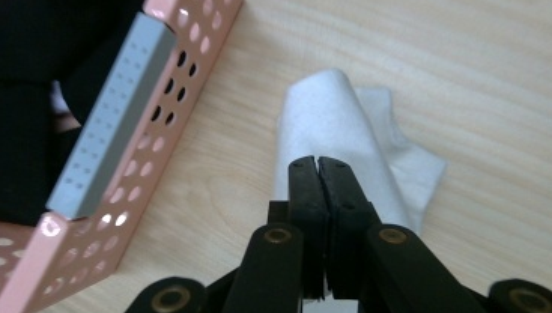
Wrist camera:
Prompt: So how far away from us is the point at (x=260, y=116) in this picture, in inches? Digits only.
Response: 7.7

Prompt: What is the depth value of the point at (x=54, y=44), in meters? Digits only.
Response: 0.189

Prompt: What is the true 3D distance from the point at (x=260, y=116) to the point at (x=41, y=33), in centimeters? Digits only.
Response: 12.9

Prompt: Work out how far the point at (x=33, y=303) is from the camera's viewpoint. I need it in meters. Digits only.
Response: 0.121

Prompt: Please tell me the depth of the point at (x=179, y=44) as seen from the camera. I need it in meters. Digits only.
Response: 0.154

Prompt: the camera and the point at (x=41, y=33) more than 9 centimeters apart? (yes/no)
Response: yes

